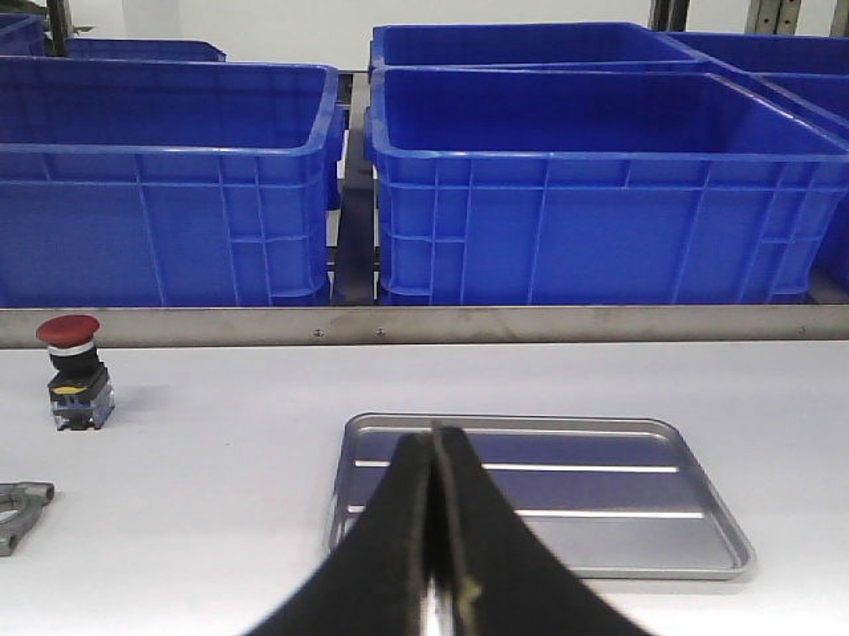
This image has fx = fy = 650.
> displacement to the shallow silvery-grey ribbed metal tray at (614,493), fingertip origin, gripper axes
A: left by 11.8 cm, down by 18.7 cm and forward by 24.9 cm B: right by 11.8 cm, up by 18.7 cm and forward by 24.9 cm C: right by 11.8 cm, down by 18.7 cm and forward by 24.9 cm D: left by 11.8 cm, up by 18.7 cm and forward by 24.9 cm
C
